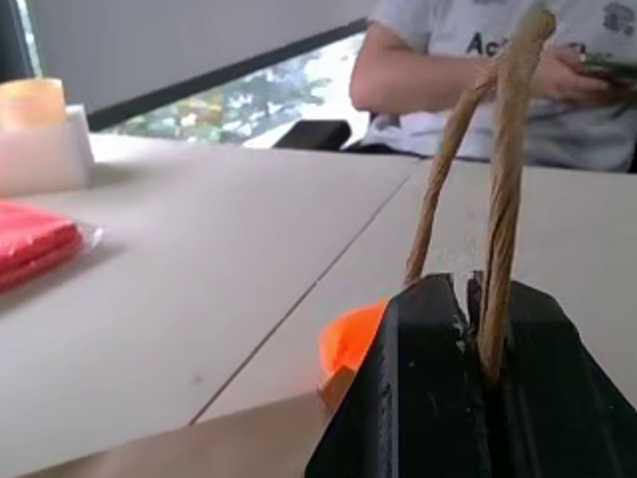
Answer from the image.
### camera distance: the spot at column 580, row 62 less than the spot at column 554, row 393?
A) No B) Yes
A

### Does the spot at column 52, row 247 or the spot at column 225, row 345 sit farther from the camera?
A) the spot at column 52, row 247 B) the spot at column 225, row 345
A

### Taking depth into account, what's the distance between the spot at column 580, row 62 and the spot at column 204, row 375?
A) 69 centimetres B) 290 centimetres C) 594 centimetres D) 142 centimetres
A

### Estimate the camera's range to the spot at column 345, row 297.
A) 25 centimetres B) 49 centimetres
B

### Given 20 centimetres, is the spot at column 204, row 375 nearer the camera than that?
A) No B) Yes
A

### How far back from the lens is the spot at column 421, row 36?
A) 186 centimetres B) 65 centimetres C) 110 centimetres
C

